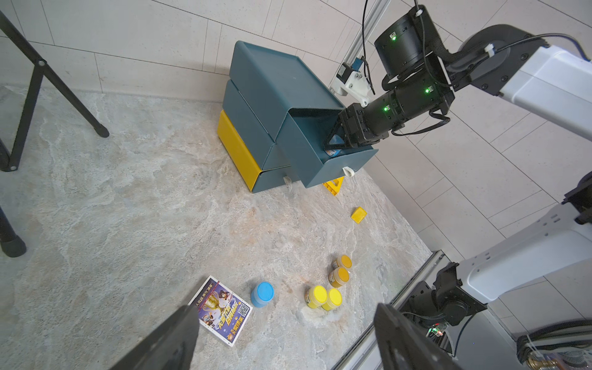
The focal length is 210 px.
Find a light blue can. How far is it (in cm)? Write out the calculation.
Location: (262, 294)
Endpoints: (253, 303), (271, 285)
Size in the image = √((271 − 253)² + (303 − 285)²) = 25 px
Actual size ≈ 4.1 cm
Distance from the camera = focal length × actual size / size in the image = 210 × 4.1 / 25 = 34.4 cm
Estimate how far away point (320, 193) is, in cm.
58.8
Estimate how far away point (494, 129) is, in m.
0.555
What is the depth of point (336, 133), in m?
0.405
